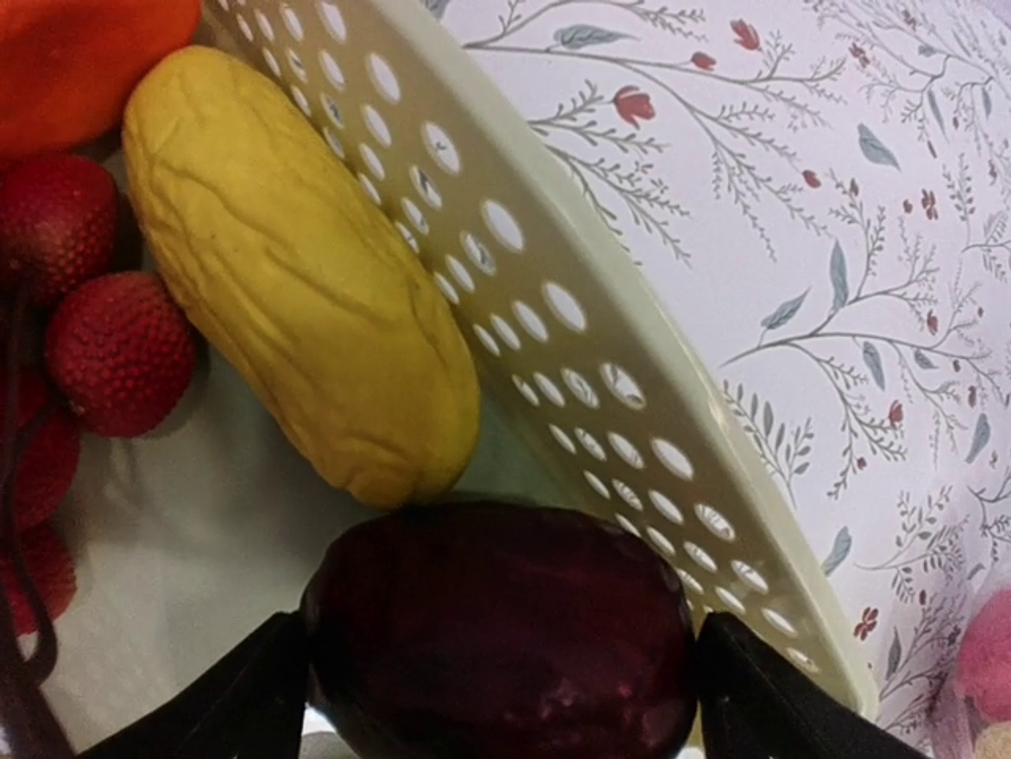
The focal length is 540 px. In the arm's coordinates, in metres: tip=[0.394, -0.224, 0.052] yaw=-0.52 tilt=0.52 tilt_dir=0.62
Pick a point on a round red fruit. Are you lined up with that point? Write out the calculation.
Round red fruit: at (120, 347)
Spot straight below the gripper: (502, 644)
Offset right in the image ≈ -0.075 m
Offset up in the image ≈ 0.057 m
Image right, in the arm's axes = (cos(yaw), sin(yaw)) = (cos(-0.52), sin(-0.52)) = (0.868, -0.497)
Image up, in the arm's axes = (-sin(yaw), cos(yaw)) = (0.497, 0.868)
Move = offset right × image right + offset up × image up = -0.075 × (0.868, -0.497) + 0.057 × (0.497, 0.868) = (-0.037, 0.087) m
New position = tip + move = (0.394, -0.224) + (-0.037, 0.087) = (0.357, -0.137) m
Length of the move = √((-0.037)² + 0.087²) = 0.095 m
Lined up (within 0.02 m)? 0.095 ≥ 0.02, so no
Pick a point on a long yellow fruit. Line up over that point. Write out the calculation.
Long yellow fruit: at (275, 253)
Spot straight below the gripper: (502, 644)
Offset right in the image ≈ -0.041 m
Offset up in the image ≈ 0.073 m
Image right, in the arm's axes = (cos(yaw), sin(yaw)) = (cos(-0.52), sin(-0.52)) = (0.868, -0.497)
Image up, in the arm's axes = (-sin(yaw), cos(yaw)) = (0.497, 0.868)
Move = offset right × image right + offset up × image up = -0.041 × (0.868, -0.497) + 0.073 × (0.497, 0.868) = (0.001, 0.084) m
New position = tip + move = (0.394, -0.224) + (0.001, 0.084) = (0.395, -0.140) m
Length of the move = √(0.001² + 0.084²) = 0.084 m
Already lined up (within 0.02 m)? 0.084 ≥ 0.02, so no
